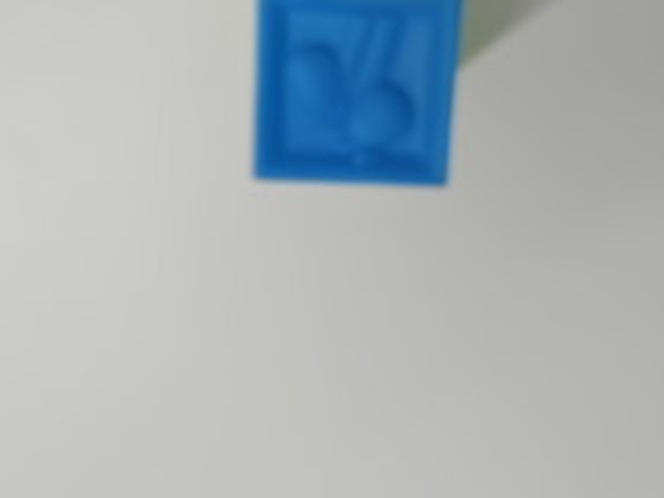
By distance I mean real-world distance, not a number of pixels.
<question>Checking: how far is point [101, 291] from point [641, 368]?</question>
<answer>~206 mm</answer>
<question>Can you measure point [524, 445] to point [471, 429]?</question>
<answer>Estimated: 22 mm.</answer>
<question>Let me know the depth of point [471, 429].</question>
<answer>I'd estimate 462 mm.</answer>
<question>How far is point [83, 279] from where the picture was taken?</question>
<answer>The depth is 445 mm.</answer>
<question>Compute the depth of point [101, 291] in camera coordinates.</question>
<answer>The depth is 446 mm.</answer>
<question>Tell me how far into the scene point [641, 368] sits, measured from the camera.</question>
<answer>Looks like 452 mm.</answer>
<question>What's the straight distance from point [83, 279] over to point [342, 405]?</question>
<answer>Approximately 110 mm.</answer>
<question>Find out if point [660, 10] is farther than 1000 mm from the camera
(Y/N)</question>
<answer>N</answer>
